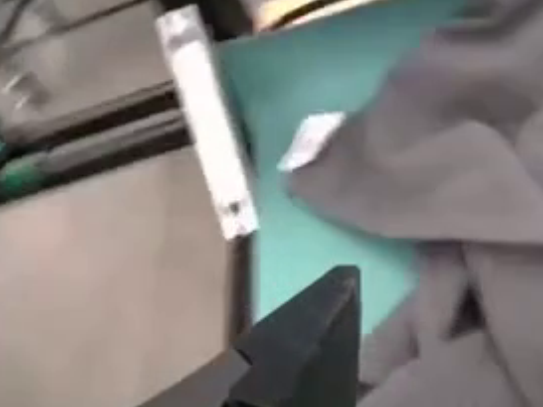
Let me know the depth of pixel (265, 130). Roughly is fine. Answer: around 47cm
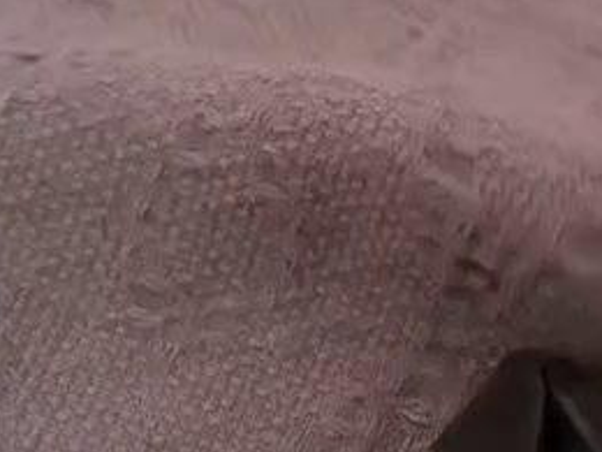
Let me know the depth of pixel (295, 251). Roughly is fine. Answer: around 11cm
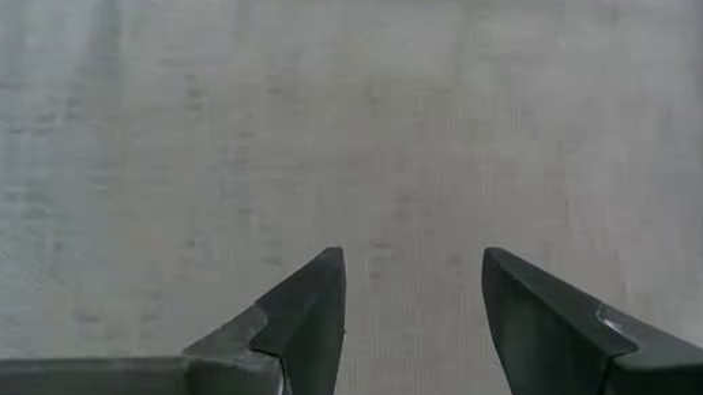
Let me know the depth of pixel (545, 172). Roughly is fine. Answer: around 18cm
